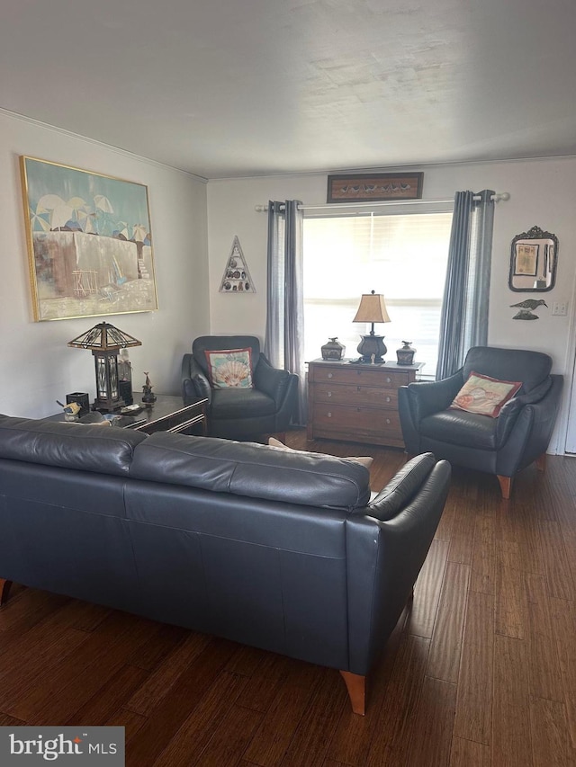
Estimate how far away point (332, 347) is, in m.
4.820
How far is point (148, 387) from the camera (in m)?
3.880
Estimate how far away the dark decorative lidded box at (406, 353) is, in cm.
457.8
